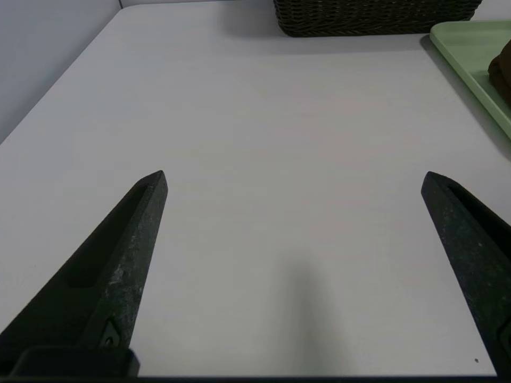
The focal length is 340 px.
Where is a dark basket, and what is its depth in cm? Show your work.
Pixel: (311, 17)
Edge pixels: (278, 18), (469, 18)
Apparent span = 469 - 278 = 191 px
Physical span: about 23.2 cm
Depth = focal length * physical span / apparent span = 340 * 23.2 / 191 = 41.3 cm
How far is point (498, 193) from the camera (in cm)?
23.7
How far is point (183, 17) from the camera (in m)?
0.502
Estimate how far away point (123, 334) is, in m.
0.080
